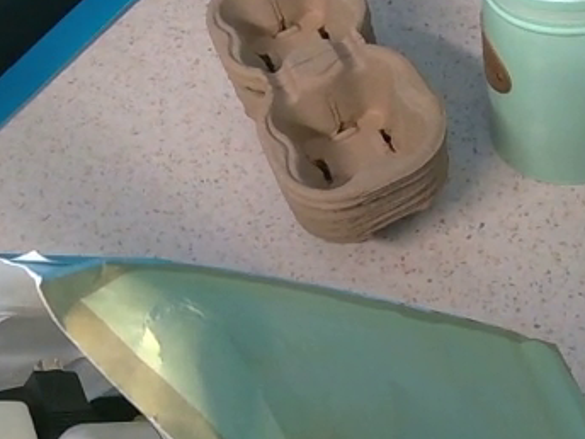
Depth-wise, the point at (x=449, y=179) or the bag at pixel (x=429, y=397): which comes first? bag at pixel (x=429, y=397)
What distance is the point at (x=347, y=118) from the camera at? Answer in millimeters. 453
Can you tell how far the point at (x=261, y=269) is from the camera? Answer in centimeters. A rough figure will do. 48
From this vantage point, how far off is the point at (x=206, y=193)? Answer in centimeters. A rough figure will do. 54
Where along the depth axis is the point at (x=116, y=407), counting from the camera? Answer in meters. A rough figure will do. 0.11
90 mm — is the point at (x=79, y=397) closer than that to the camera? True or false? false
